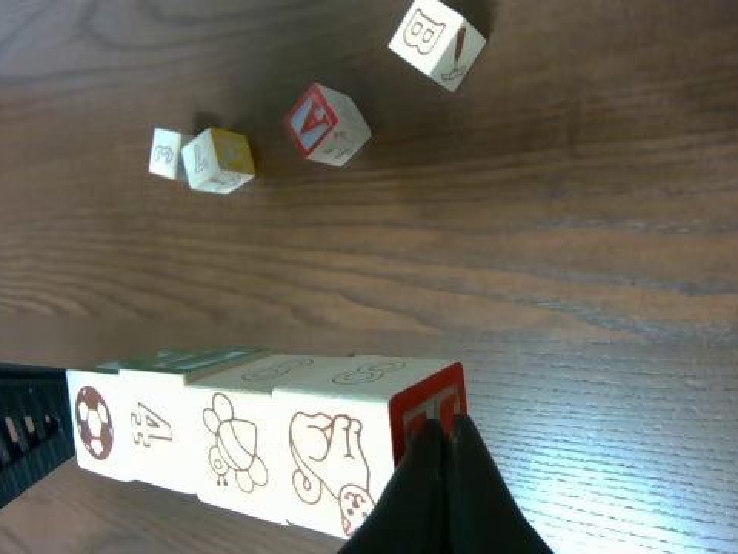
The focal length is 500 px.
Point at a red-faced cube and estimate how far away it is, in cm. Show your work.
Location: (326, 128)
Endpoints: (301, 151), (351, 101)
Apparent size = sqrt((351 - 301)**2 + (151 - 101)**2) = 71 px
Actual size ~ 4.1 cm
Distance = focal length * actual size / apparent size = 500 * 4.1 / 71 = 28.9 cm
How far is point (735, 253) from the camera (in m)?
0.202
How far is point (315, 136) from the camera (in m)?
0.267
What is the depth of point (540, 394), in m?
0.242
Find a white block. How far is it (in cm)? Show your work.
Location: (217, 160)
Endpoints: (209, 128), (225, 192)
Apparent size = sqrt((225 - 209)**2 + (192 - 128)**2) = 66 px
Actual size ~ 4.2 cm
Distance = focal length * actual size / apparent size = 500 * 4.2 / 66 = 31.8 cm
